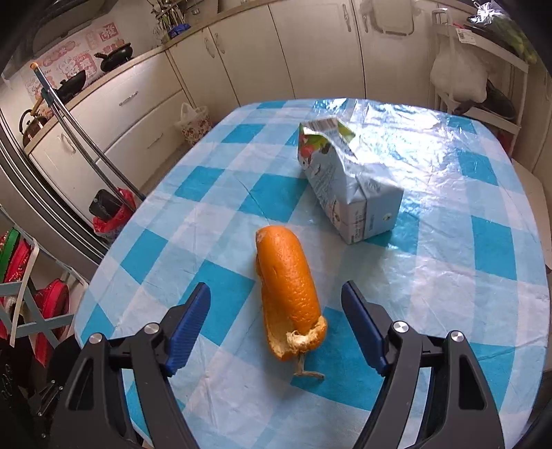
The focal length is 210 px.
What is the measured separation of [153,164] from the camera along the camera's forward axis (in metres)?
1.102

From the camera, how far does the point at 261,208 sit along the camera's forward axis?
0.656 ft

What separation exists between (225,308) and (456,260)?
0.607ft

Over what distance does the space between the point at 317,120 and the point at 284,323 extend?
19.4 centimetres

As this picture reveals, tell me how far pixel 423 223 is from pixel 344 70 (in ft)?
3.126

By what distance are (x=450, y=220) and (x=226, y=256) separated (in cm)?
20.0

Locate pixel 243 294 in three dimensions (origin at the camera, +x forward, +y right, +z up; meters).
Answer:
(0.154, -0.024, -0.047)

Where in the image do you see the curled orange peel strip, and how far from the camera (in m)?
(288,294), 0.119 m

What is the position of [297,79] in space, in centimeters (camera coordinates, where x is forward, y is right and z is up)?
(86.6, 10.9, 76.5)

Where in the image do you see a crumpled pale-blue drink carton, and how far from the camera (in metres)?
(345, 187), 0.134 metres

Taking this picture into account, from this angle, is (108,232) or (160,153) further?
(160,153)

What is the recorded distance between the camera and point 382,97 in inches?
29.62

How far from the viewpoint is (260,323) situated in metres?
0.138

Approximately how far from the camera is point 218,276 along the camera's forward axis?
16.8cm

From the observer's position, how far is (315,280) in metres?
0.147

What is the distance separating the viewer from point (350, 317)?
96mm

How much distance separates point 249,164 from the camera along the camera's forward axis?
0.816 feet

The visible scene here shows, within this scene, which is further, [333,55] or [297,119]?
[333,55]

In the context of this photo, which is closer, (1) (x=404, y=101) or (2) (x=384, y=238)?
(2) (x=384, y=238)
